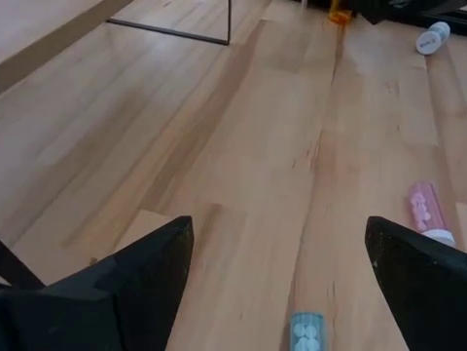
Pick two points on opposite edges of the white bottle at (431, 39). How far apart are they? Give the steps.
Actual size ~ 6.5 cm
Edge pixels: (419, 52), (447, 24)
Size in the image = sqrt((447 - 419)**2 + (52 - 24)**2) = 40 px
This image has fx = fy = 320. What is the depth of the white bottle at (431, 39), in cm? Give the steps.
Distance from the camera = focal length * actual size / size in the image = 320 * 6.5 / 40 = 52.0 cm
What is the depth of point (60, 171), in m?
0.28
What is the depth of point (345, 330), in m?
0.22
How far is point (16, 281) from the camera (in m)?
0.17
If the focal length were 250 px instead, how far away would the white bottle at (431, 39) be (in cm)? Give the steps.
Distance from the camera = focal length * actual size / size in the image = 250 * 6.5 / 40 = 40.6 cm
